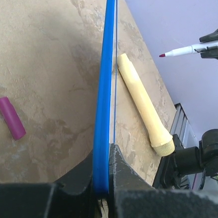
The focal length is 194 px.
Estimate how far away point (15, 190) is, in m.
0.03
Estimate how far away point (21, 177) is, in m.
0.18
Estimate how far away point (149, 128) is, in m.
0.41
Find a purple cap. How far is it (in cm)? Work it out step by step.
Pixel: (11, 118)
Edge pixels: (1, 97), (21, 137)
Apparent span = sqrt((21 - 1)**2 + (137 - 97)**2) = 45 px
Real span ~ 4.2 cm
Distance from the camera = focal length * real span / apparent span = 194 * 4.2 / 45 = 18.1 cm
